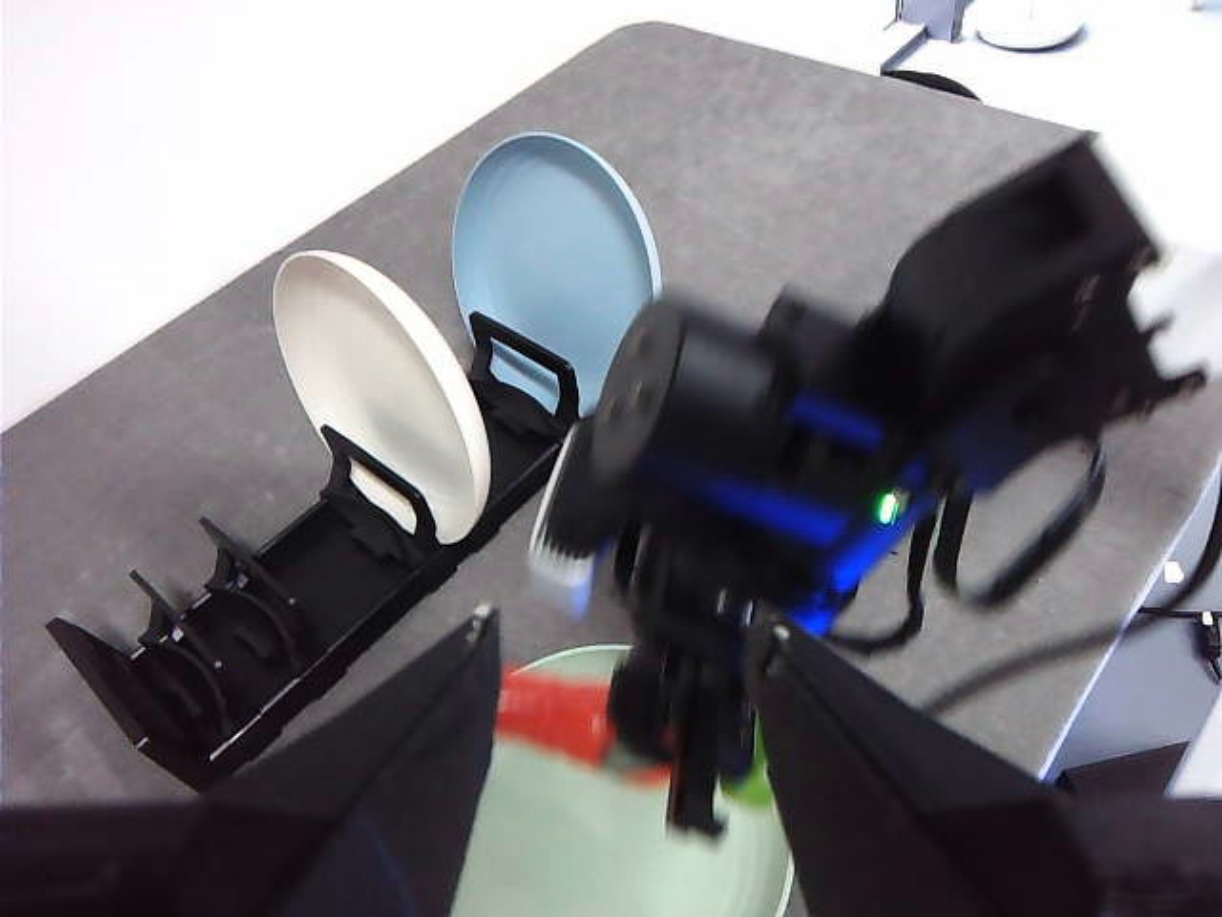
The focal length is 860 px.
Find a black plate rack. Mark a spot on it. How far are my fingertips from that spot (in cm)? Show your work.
Where the fingertips would meet: pixel (624, 635), depth ≈ 13.3 cm
Black plate rack: pixel (218, 669), depth ≈ 54.1 cm
Ahead = object depth − fingertip depth = 54.1 − 13.3 = 40.8 cm
Right of the fingertips ≈ -25.2 cm
Down from the fingertips ≈ 10.3 cm
Distance = √(ahead² + right² + down²) = √(40.8² + (-25.2)² + 10.3²) = 49.0 cm
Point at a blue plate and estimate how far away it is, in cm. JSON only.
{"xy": [554, 239], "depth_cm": 62.9}
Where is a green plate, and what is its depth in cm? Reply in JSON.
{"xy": [569, 839], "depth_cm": 46.6}
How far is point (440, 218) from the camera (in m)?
0.857
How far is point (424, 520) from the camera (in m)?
0.562
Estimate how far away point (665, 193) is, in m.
0.848
